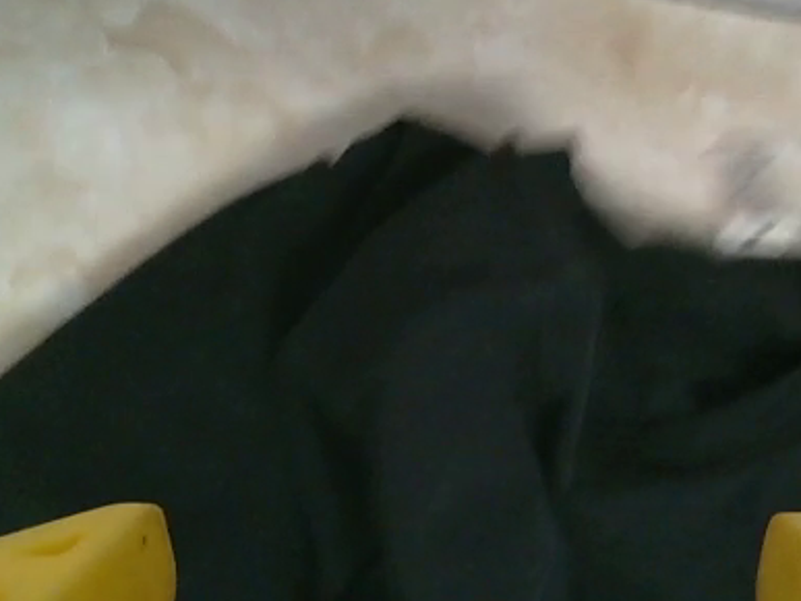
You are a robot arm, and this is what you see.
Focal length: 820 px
Operator: Test item: indicate whether the small white tag located at <754, 222> is located left or right of the gripper.
Robot: right
Operator: How much more must the gripper move forward for its fingers to be level with the small white tag located at <754, 222>?
Robot: 25 cm
